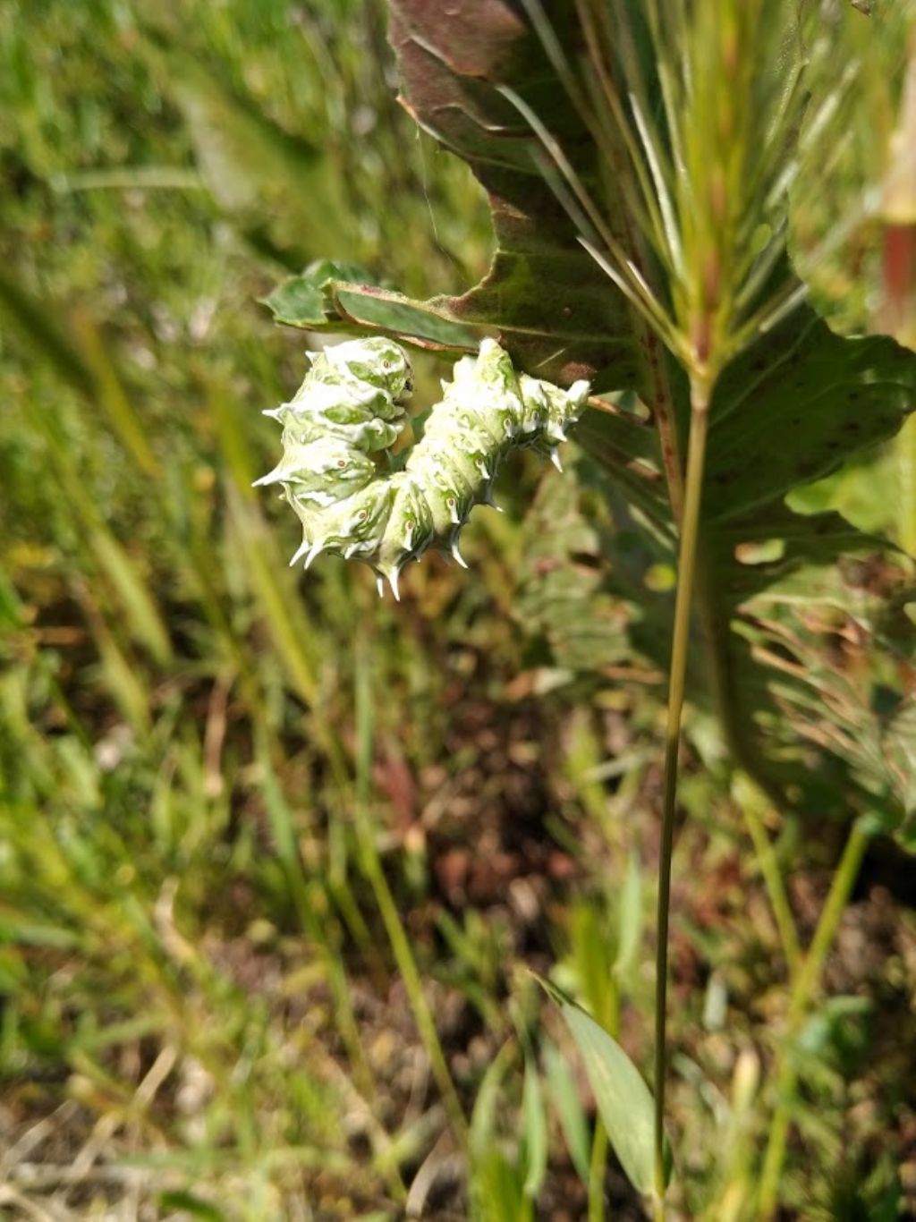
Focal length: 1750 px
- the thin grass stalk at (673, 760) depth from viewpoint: 20.7 cm.
